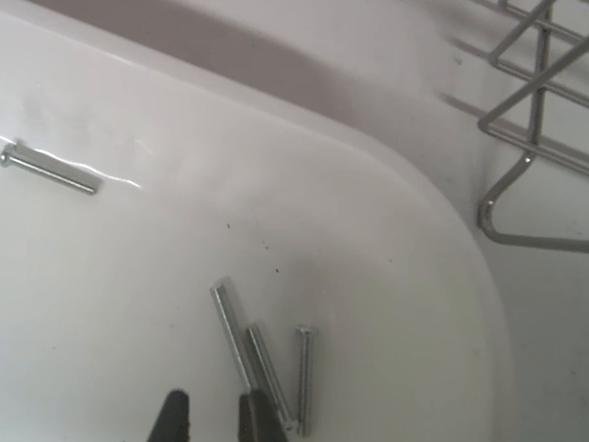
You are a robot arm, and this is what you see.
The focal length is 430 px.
**Question:** Depth reading at point (268, 66)?
**Answer:** about 17.2 cm

**Question:** How far does point (51, 71) lie from the point of view of this shot?
**Answer:** about 11.2 cm

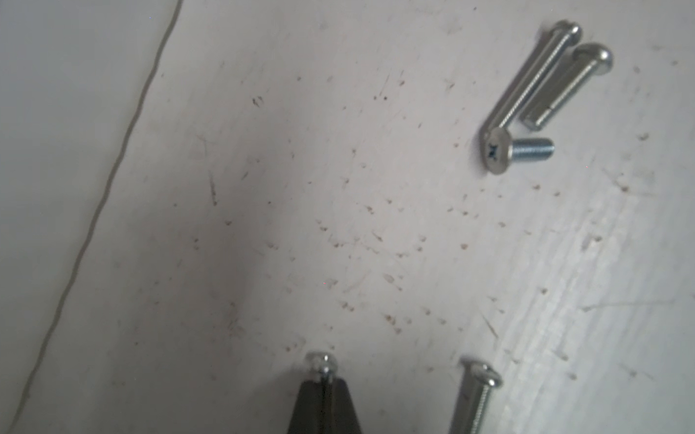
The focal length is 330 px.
**Question:** Depth reading at point (461, 429)?
**Answer:** about 9.6 cm

**Question:** How far does point (416, 171) lie from the point of view of this shot?
**Answer:** about 10.2 cm

